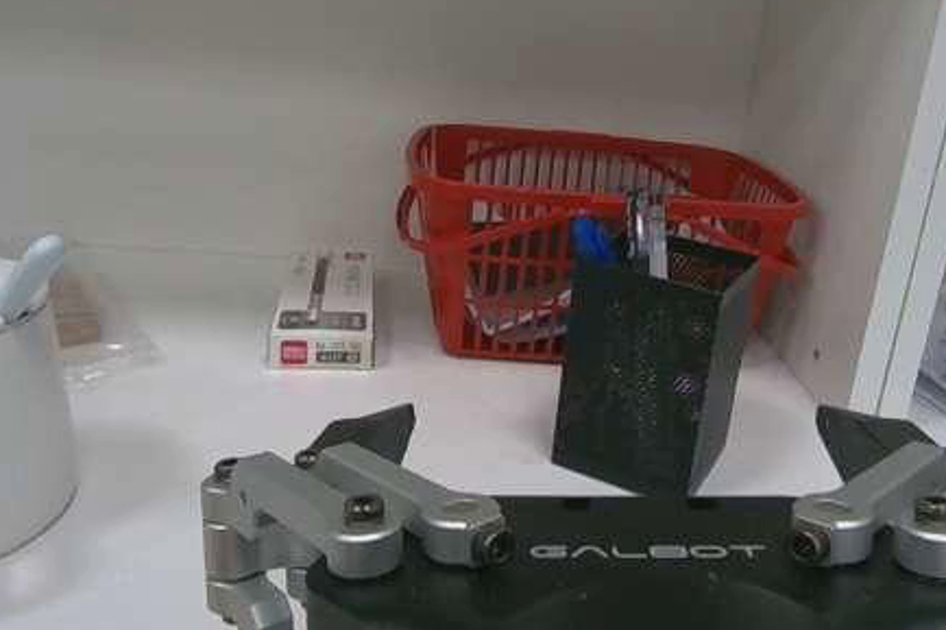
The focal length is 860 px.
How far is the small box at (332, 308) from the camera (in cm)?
50.3
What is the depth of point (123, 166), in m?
0.612
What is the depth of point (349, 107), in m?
0.622
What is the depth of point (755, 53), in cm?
65.6
